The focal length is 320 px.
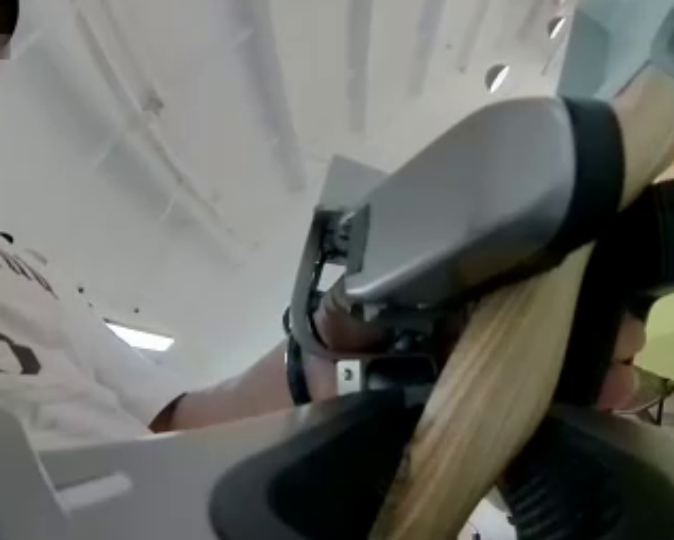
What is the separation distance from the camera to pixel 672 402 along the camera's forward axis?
28.90 inches

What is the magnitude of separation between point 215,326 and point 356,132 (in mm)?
3707

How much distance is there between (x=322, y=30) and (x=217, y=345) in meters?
4.17

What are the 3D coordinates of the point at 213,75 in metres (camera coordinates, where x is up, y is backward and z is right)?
(1.671, -2.684, -1.212)

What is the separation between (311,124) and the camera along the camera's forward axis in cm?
431.2

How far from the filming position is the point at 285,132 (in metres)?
3.88

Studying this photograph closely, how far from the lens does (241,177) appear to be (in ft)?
12.86

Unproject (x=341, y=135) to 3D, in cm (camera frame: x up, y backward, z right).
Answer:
(216.2, -502.2, -1.3)

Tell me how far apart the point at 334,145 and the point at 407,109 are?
1.61 meters

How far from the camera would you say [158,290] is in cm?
383.2

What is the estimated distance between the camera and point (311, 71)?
11.867ft

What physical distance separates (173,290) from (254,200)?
4.912ft

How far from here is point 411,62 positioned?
4663 mm

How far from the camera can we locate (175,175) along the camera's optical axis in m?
2.88

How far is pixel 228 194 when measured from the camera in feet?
12.82

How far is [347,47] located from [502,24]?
13.423ft

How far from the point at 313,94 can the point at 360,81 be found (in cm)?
85.5

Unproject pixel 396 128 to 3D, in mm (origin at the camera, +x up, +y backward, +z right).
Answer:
(2493, -5287, 947)
